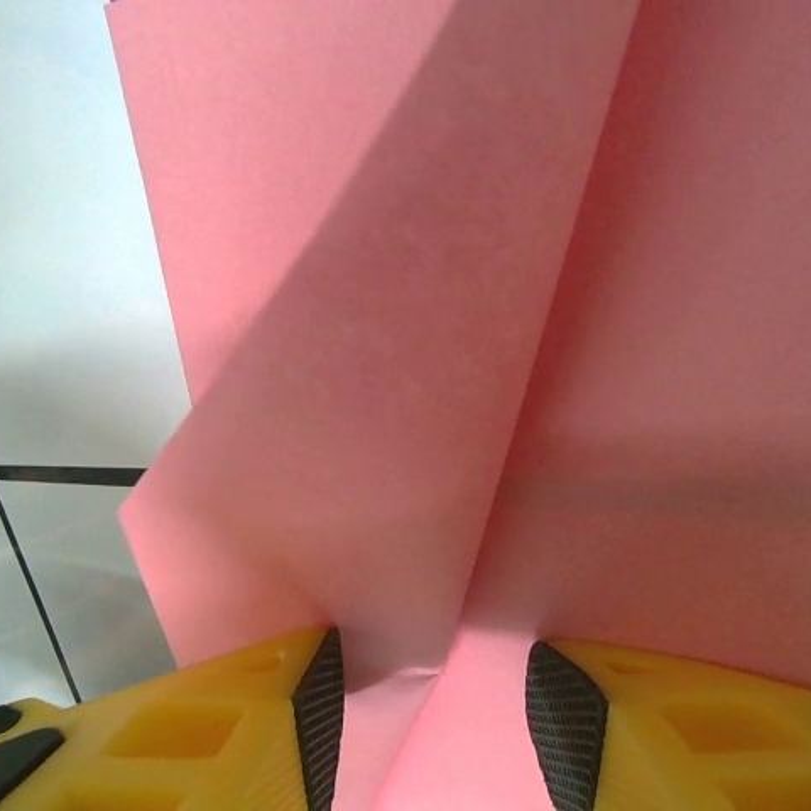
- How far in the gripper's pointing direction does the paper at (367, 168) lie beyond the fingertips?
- ~8 millimetres.
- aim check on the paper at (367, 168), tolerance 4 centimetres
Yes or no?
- No.
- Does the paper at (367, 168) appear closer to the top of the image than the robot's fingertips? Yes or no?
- Yes.
